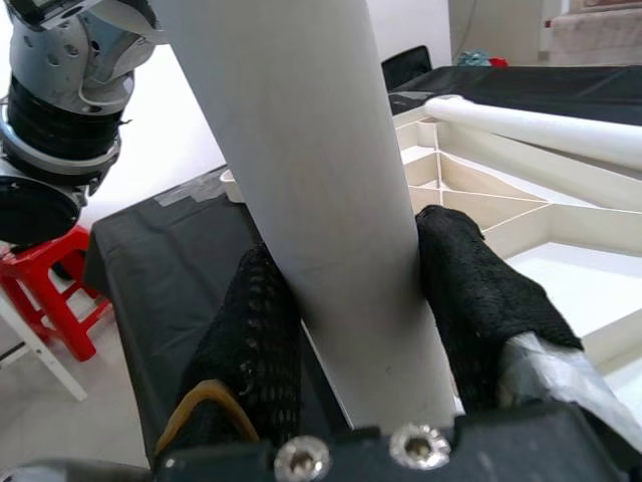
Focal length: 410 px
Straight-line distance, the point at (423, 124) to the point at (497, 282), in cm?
52.4 centimeters

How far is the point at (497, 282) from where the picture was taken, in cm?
6.5 centimeters

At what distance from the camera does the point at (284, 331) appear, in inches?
3.0 inches

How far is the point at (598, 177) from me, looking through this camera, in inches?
13.4 inches

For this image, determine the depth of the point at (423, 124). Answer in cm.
55.3 centimeters

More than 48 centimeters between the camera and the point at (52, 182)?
No

